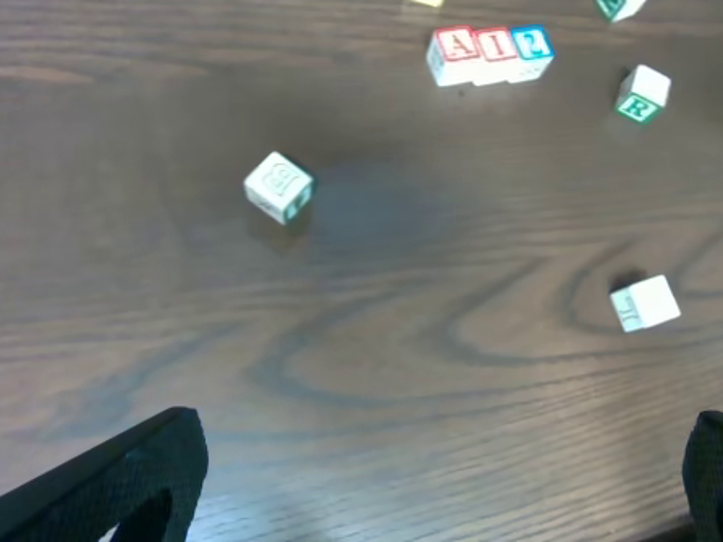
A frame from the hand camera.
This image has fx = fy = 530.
gap fingertips the red-lettered block at (453, 55)	0.344 m.
